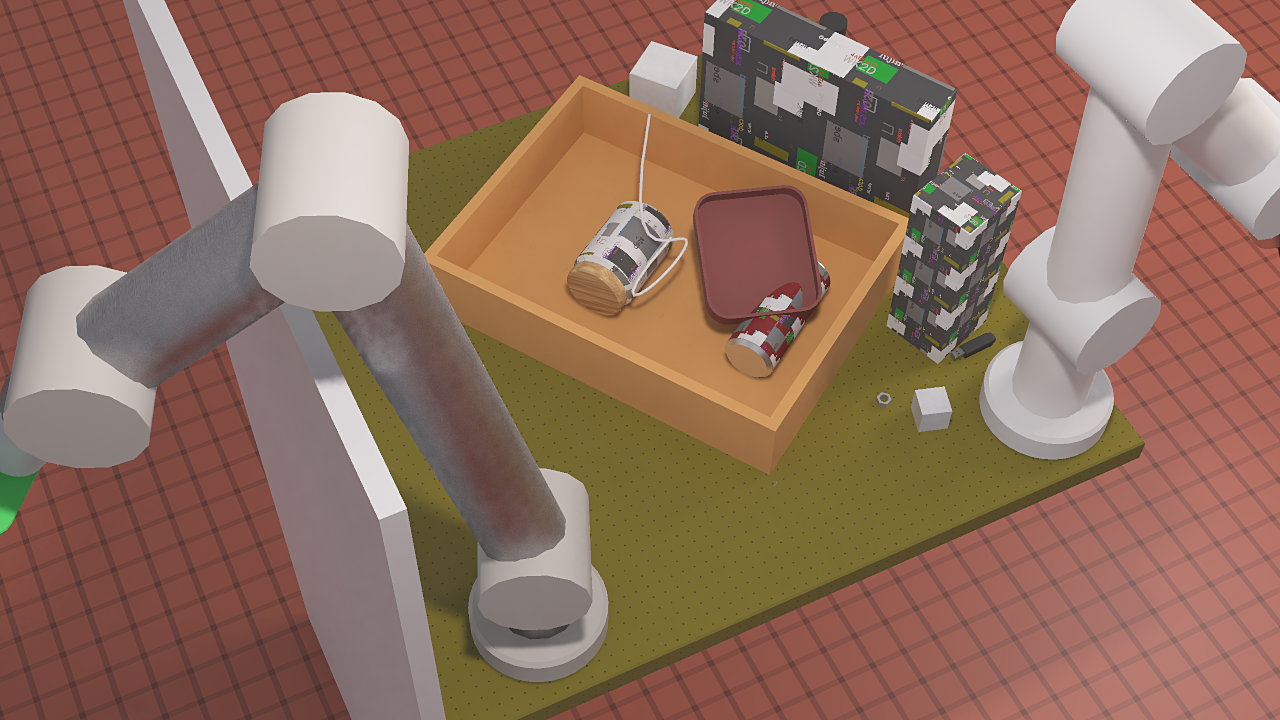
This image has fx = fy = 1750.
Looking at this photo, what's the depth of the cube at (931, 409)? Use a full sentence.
From the lens, the cube at (931, 409) is about 1.69 m away.

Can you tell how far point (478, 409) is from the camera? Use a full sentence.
The z-distance from the camera to point (478, 409) is 1.27 m.

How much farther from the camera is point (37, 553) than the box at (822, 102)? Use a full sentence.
Measured from the camera, point (37, 553) sits behind the box at (822, 102) by 0.88 m.

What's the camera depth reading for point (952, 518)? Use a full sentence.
Measured from the camera, point (952, 518) is 1.65 m away.

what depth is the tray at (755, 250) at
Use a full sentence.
The camera's distance to the tray at (755, 250) comes out to 1.76 m.

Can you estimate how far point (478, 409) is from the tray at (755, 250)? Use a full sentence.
The tray at (755, 250) and point (478, 409) are 0.56 m apart.

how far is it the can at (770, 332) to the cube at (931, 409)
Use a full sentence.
The distance from the can at (770, 332) to the cube at (931, 409) is 0.17 m.

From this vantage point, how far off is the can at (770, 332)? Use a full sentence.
The can at (770, 332) lies at roughly 1.71 m from the camera.

